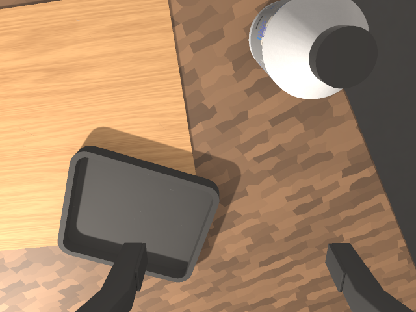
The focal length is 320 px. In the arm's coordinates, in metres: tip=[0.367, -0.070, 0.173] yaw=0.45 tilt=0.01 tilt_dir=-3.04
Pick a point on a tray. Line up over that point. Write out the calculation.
Tray: pixel (135, 212)
Going straight down, the gripper lands at: (224, 109)
Offset right in the image ≈ -0.106 m
Offset up in the image ≈ -0.127 m
Image right, in the arm's axes = (cos(yaw), sin(yaw)) = (cos(0.45), sin(0.45)) = (0.900, 0.435)
Image up, in the arm's axes = (-sin(yaw), cos(yaw)) = (-0.435, 0.900)
Move = offset right × image right + offset up × image up = -0.106 × (0.900, 0.435) + (-0.127) × (-0.435, 0.900) = (-0.040, -0.160) m
Target = tip + move = (0.367, -0.070) + (-0.040, -0.160) = (0.327, -0.230) m
Distance to move = √((-0.040)² + (-0.160)²) = 0.165 m
Lined up to begin with (within 0.02 m)? 0.165 ≥ 0.02, so no
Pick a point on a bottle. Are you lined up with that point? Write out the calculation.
Bottle: pixel (303, 48)
Going straight down, the gripper lands at: (224, 109)
Offset right in the image ≈ 0.039 m
Offset up in the image ≈ 0.074 m
Image right, in the arm's axes = (cos(yaw), sin(yaw)) = (cos(0.45), sin(0.45)) = (0.900, 0.435)
Image up, in the arm's axes = (-sin(yaw), cos(yaw)) = (-0.435, 0.900)
Move = offset right × image right + offset up × image up = 0.039 × (0.900, 0.435) + 0.074 × (-0.435, 0.900) = (0.003, 0.084) m
Target = tip + move = (0.367, -0.070) + (0.003, 0.084) = (0.370, 0.014) m
Distance to move = √(0.003² + 0.084²) = 0.084 m
Lined up (within 0.02 m)? 0.084 ≥ 0.02, so no
